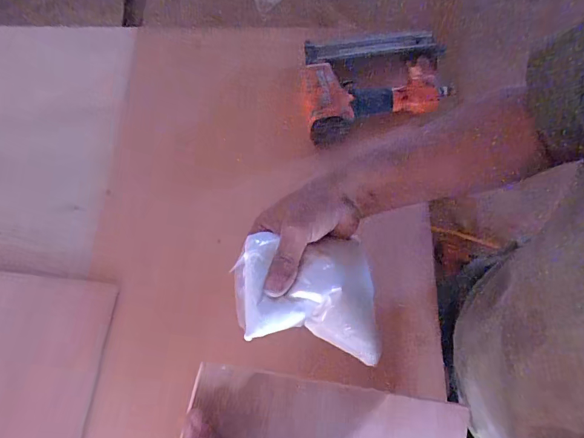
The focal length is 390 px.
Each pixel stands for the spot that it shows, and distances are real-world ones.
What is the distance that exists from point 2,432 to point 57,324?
0.13 metres

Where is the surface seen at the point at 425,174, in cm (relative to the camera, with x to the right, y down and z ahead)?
(20.6, -6.9, 59.3)

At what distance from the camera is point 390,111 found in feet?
1.85

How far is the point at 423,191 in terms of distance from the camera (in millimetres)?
603

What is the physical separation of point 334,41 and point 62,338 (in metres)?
0.56

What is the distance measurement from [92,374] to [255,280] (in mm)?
326

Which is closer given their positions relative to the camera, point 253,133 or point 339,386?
point 339,386

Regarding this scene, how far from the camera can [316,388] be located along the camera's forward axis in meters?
0.35

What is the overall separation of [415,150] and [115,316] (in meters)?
0.50

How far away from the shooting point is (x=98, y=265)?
53.5 cm

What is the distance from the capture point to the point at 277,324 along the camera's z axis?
329 millimetres

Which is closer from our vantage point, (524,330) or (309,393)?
(524,330)

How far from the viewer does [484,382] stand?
0.36m

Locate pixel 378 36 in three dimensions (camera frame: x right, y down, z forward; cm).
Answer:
(13.2, -27.8, 58.6)

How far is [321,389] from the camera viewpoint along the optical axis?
0.35 m

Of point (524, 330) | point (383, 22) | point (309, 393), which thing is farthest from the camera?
point (383, 22)

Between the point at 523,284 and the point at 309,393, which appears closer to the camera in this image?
the point at 523,284

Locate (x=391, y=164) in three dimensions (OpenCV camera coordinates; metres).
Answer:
(0.152, -0.084, 0.592)

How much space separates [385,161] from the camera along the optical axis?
590 millimetres

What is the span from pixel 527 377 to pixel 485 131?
381 mm

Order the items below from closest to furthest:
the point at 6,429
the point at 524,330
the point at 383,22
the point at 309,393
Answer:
the point at 524,330 < the point at 309,393 < the point at 6,429 < the point at 383,22

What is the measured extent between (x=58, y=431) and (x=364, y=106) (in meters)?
0.59

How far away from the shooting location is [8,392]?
1.577ft
